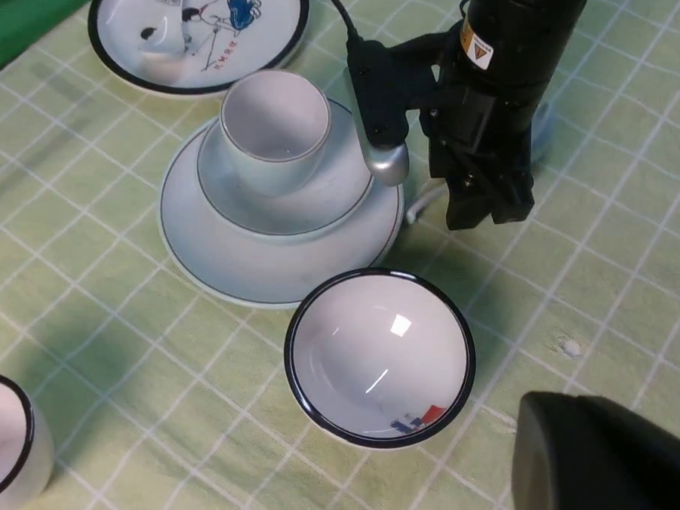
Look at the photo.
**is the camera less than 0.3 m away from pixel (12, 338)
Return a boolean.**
false

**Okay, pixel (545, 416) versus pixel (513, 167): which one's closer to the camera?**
pixel (545, 416)

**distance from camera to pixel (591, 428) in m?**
0.103 m

